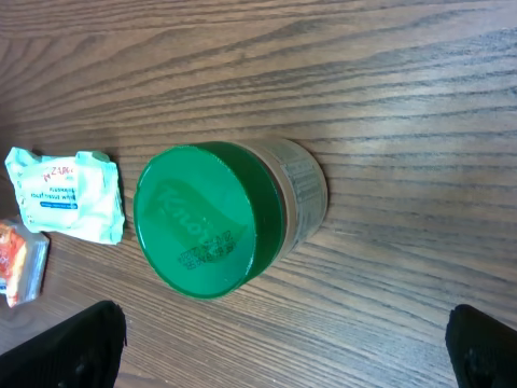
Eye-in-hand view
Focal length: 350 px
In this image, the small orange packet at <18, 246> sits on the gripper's left.
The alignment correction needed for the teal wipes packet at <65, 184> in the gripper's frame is 17.6cm to the left and 3.6cm down.
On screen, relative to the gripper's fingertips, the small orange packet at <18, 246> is higher.
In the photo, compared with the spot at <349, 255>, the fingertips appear lower.
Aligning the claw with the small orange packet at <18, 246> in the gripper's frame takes 24.9cm to the left and 10.6cm down.
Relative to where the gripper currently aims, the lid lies 3.1cm to the left and 0.1cm up.
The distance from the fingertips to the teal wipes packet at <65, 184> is 25.2cm.
